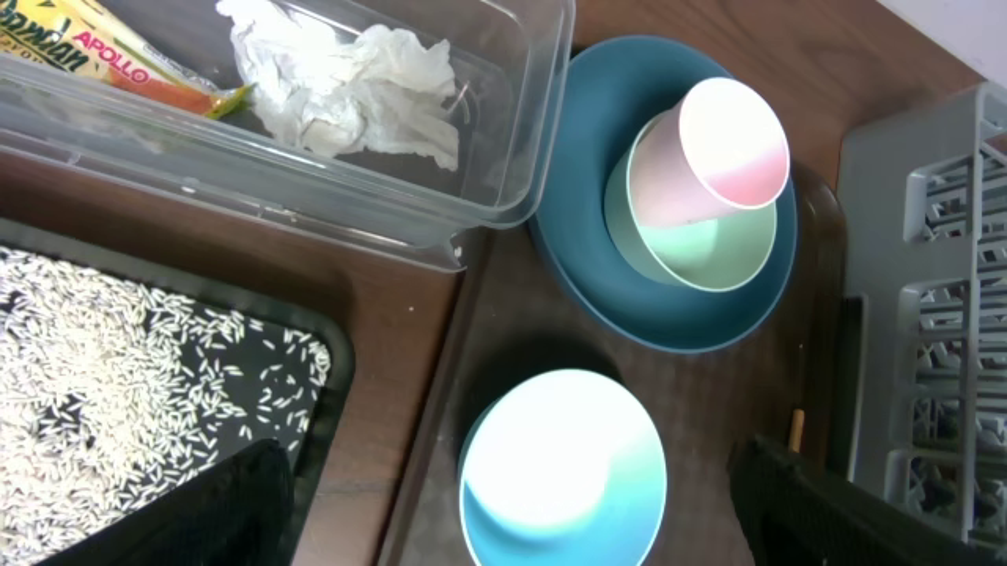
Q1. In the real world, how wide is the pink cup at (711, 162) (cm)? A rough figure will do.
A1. approx. 9 cm

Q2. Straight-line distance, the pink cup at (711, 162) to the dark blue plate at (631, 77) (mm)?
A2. approx. 83 mm

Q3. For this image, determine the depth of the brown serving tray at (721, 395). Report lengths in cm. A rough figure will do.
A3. approx. 37 cm

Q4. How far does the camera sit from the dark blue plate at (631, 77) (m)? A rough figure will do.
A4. approx. 0.34 m

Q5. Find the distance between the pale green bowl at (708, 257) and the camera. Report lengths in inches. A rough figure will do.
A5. approx. 14 in

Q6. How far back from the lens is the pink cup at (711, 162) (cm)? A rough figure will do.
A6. approx. 31 cm

